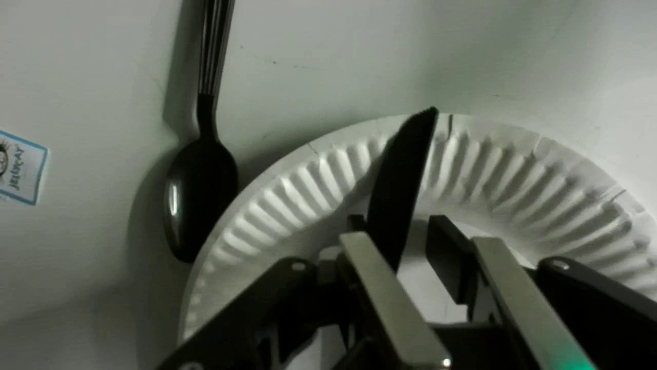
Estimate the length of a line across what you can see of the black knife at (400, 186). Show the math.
Actual size ≈ 1.8 cm
Edge pixels: (375, 180), (418, 191)
Size in the image = √((418 - 375)² + (191 - 180)²) = 44 px
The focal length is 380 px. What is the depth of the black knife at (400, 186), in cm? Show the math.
Depth = focal length · actual size / size in the image = 380 · 1.8 / 44 = 15.5 cm
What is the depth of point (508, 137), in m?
0.14
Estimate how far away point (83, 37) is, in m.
0.19
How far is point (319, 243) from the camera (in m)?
0.17
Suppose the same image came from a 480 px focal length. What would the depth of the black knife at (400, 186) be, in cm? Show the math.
Depth = focal length · actual size / size in the image = 480 · 1.8 / 44 = 19.6 cm
